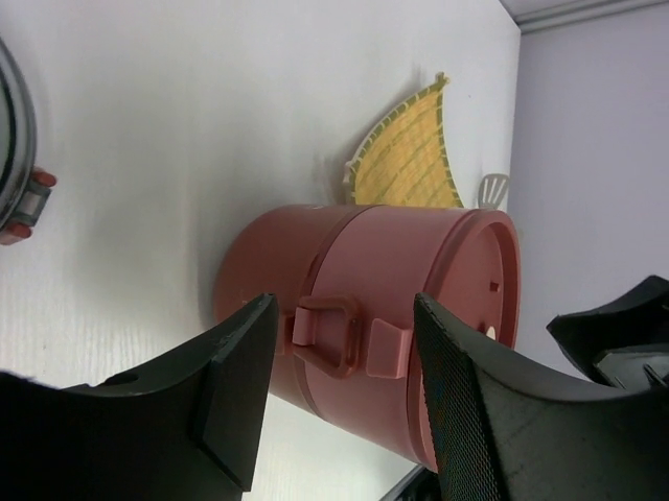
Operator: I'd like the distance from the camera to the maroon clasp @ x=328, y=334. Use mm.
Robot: ~195 millimetres
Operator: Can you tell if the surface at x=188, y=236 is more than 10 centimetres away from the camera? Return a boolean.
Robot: true
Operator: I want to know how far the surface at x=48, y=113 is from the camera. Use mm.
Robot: ~197 millimetres
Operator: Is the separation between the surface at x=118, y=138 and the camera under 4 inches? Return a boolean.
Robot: false
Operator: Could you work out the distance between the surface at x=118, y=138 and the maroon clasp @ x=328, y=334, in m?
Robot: ~0.158 metres
